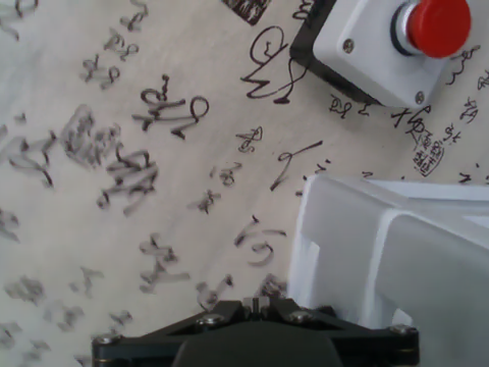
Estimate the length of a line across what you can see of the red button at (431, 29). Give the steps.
Actual size: about 3.1 cm
Edges: (409, 29), (470, 29)
Apparent size = 470 - 409 = 61 px
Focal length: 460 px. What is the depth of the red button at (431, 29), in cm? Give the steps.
Distance from the camera = focal length * actual size / apparent size = 460 * 3.1 / 61 = 23.4 cm
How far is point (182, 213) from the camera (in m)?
0.292
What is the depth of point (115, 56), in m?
0.254
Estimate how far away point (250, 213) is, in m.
0.309
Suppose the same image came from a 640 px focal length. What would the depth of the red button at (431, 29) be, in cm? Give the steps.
Distance from the camera = focal length * actual size / apparent size = 640 * 3.1 / 61 = 32.5 cm
